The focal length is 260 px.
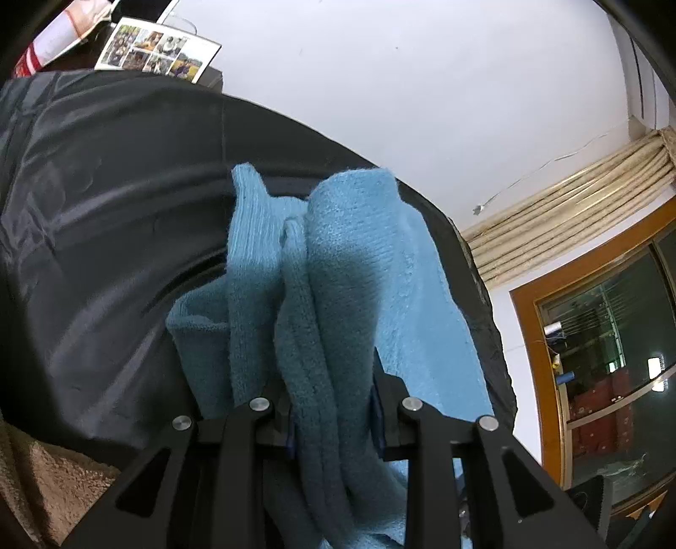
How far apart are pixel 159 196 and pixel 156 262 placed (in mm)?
45

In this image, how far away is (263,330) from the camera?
0.099 meters

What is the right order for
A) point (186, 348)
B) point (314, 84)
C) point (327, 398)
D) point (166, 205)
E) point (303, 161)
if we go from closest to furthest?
point (327, 398) < point (186, 348) < point (166, 205) < point (303, 161) < point (314, 84)

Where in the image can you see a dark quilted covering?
(105,220)

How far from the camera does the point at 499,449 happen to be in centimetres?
5.1

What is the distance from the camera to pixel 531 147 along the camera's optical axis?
775 mm

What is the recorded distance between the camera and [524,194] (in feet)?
3.358

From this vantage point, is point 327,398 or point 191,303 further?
point 191,303

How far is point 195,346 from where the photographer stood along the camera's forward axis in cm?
10.4

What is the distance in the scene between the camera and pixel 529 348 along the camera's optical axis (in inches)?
39.59

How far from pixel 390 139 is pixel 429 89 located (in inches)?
10.02

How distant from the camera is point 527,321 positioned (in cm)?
104.8

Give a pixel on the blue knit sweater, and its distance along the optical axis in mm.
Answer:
(372, 270), 86 mm

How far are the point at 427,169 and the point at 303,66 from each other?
2.122ft

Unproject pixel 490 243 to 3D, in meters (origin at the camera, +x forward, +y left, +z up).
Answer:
(1.167, -0.829, 0.226)

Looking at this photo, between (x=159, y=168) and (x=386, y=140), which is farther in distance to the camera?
(x=386, y=140)

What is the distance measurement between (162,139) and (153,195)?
0.187 ft

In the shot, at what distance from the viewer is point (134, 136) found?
116 mm

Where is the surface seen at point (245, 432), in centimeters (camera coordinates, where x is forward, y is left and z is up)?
(6.3, 2.5, -4.2)
